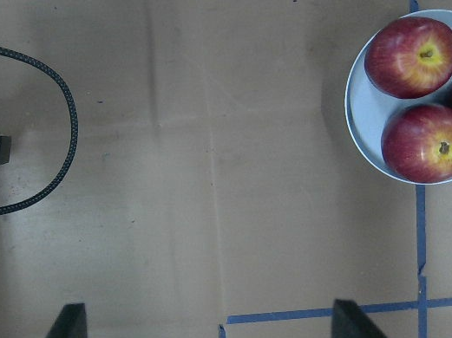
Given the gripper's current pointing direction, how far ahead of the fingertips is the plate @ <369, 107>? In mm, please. 292 mm
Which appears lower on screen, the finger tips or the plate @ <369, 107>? the finger tips
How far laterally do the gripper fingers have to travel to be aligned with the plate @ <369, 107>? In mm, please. right by 195 mm
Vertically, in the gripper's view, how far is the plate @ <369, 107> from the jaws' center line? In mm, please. up by 94 mm
